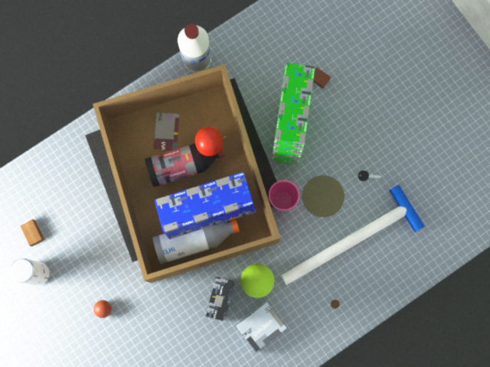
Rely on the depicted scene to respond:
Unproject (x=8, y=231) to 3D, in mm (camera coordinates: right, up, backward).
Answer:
(-537, -108, -1815)

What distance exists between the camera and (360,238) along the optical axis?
5.853 ft

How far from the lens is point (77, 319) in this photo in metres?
1.78

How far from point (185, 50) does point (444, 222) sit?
27.40 inches

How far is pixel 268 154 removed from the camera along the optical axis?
6.039 feet

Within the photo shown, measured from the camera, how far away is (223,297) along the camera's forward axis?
1.62 m

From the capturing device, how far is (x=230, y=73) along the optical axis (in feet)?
6.15

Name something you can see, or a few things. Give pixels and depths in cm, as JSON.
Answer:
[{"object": "can", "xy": [29, 271], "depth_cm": 166.6}, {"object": "block", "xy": [321, 78], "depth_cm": 185.3}]

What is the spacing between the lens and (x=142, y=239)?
71.14 inches

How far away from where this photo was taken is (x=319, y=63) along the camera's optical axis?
1876mm

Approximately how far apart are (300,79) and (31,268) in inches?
26.80

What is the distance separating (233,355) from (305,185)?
413 mm

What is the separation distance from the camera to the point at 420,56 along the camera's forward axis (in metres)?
1.88

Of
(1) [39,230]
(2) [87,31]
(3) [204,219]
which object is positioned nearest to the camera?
(3) [204,219]

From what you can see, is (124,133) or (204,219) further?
(124,133)

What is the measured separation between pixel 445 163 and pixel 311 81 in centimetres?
41.7

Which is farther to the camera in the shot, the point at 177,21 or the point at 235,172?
the point at 177,21

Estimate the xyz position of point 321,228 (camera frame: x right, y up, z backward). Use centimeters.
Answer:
(17.4, -10.3, -181.2)
